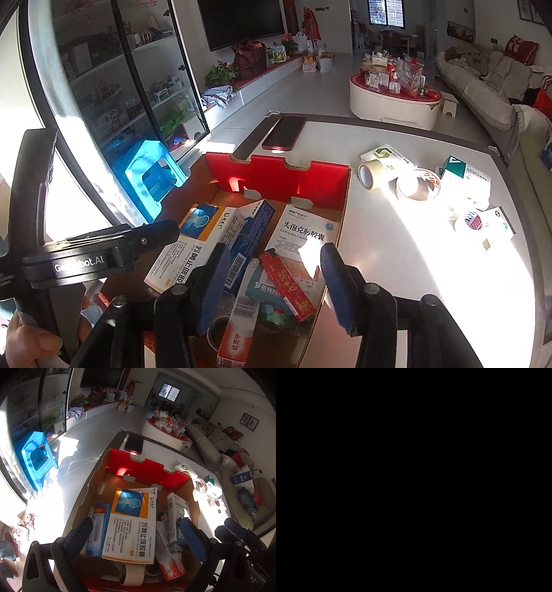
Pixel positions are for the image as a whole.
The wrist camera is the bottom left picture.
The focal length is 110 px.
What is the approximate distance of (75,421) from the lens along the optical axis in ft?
3.78

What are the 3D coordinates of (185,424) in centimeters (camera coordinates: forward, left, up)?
(114.4, -66.9, 84.6)

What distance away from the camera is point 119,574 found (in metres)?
0.15

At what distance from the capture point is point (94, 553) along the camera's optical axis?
0.13 m

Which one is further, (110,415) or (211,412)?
(211,412)

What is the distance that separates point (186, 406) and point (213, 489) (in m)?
5.22

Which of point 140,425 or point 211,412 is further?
point 211,412

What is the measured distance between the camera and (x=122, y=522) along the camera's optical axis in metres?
0.16

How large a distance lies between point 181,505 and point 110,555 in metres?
0.18

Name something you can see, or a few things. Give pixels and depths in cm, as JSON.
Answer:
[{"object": "blue-and-white carton", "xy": [99, 528], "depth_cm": 16.0}, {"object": "blue head drawing", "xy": [132, 502], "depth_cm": 18.3}, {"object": "red inner wall", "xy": [146, 469], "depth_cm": 26.2}]

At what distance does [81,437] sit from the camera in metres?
1.20

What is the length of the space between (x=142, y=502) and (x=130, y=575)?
12.6 centimetres

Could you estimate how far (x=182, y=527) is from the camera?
0.315ft

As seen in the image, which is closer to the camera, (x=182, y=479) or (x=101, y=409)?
(x=182, y=479)

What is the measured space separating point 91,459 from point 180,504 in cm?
102.6

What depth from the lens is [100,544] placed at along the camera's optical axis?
0.470 ft

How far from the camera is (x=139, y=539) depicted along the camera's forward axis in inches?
5.74

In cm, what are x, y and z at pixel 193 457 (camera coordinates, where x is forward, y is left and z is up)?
(180.5, -112.1, 57.8)
